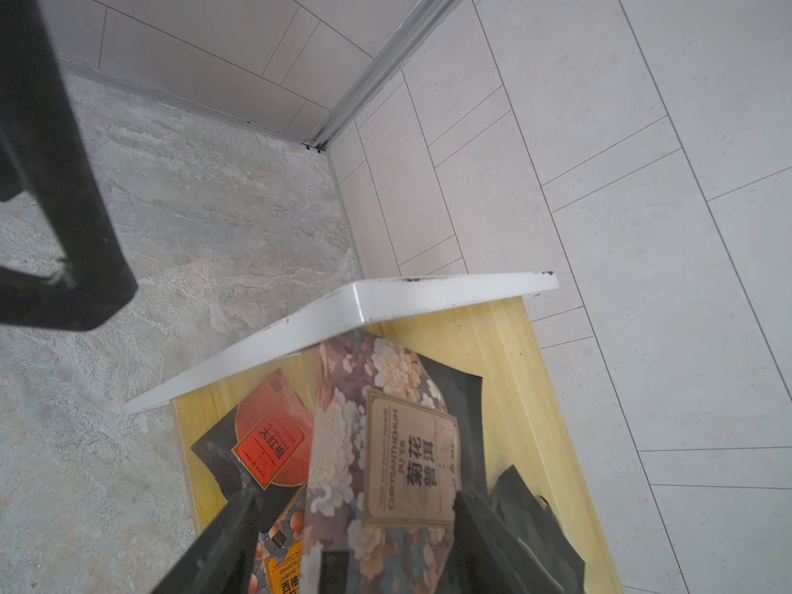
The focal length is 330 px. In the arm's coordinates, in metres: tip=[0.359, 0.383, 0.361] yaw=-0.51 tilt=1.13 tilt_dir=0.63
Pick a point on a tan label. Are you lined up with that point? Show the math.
Tan label: pixel (408, 463)
Spot straight below the gripper: (356, 505)
Gap right in the image: about 0.016 m
Gap up in the image: about 0.011 m
Image right, in the arm's axes = (cos(yaw), sin(yaw)) = (cos(-0.51), sin(-0.51)) = (0.873, -0.488)
Image up, in the arm's axes = (-sin(yaw), cos(yaw)) = (0.488, 0.873)
Move = gap right * image right + gap up * image up = 0.016 * (0.873, -0.488) + 0.011 * (0.488, 0.873) = (0.019, 0.002) m
New position = tip + move = (0.359, 0.383) + (0.019, 0.002) = (0.378, 0.385) m
Length of the move = sqrt(0.019^2 + 0.002^2) = 0.019 m
Lined up (within 0.02 m)? 0.019 < 0.02, so yes
